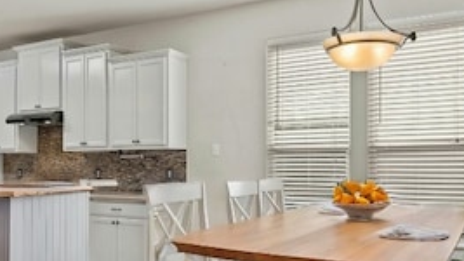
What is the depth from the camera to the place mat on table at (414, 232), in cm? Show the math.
Edges: (379, 232), (449, 236)
Actual size across the line of sight ≈ 30.0 cm
Size in the image = √((449 - 379)² + (236 - 232)²) = 70 px
Focal length ≈ 500 px
Depth = focal length × actual size / size in the image = 500 × 30.0 / 70 = 214.3 cm
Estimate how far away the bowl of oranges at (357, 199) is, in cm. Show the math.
Edges: (331, 199), (390, 199)
Actual size across the line of sight ≈ 31.1 cm
Size in the image = 390 - 331 = 59 px
Depth = focal length × actual size / size in the image = 500 × 31.1 / 59 = 263.6 cm
